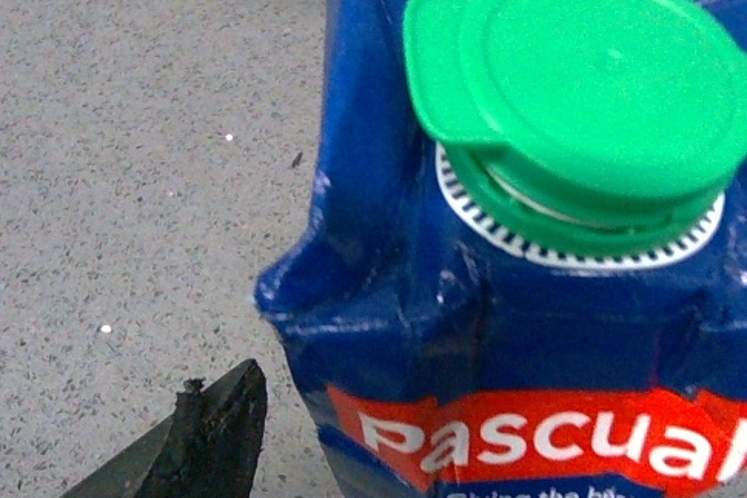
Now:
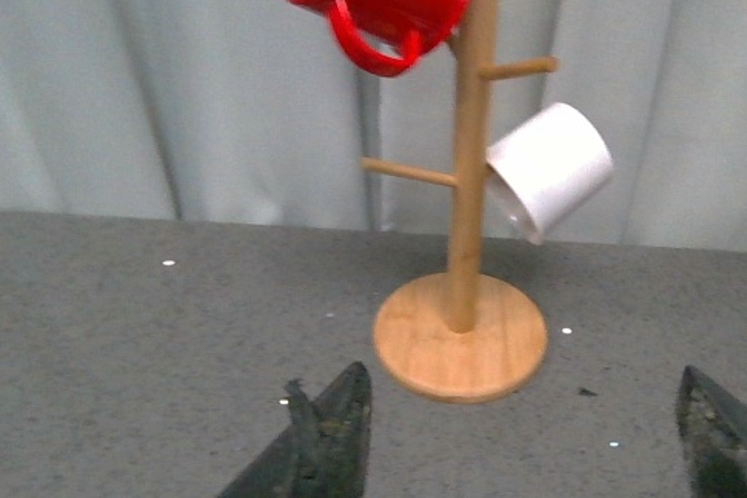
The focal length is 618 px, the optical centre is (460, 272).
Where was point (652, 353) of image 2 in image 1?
hidden
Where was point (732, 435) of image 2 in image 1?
on the gripper
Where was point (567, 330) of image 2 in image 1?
hidden
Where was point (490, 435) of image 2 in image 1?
hidden
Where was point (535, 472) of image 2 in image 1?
hidden
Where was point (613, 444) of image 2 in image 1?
hidden
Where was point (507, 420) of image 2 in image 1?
hidden
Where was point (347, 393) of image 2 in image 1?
on the gripper
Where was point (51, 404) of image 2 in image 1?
out of view
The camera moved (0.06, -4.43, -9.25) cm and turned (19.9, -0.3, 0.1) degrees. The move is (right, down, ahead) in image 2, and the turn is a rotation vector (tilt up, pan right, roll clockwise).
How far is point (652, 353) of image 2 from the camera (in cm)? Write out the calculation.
Same point in image 1: hidden, so can't triangulate
Estimated depth ≈ 47.0 cm
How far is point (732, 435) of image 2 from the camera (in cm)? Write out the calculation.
Same point in image 1: it moves with the camera, so can't triangulate
Estimated depth ≈ 8.1 cm
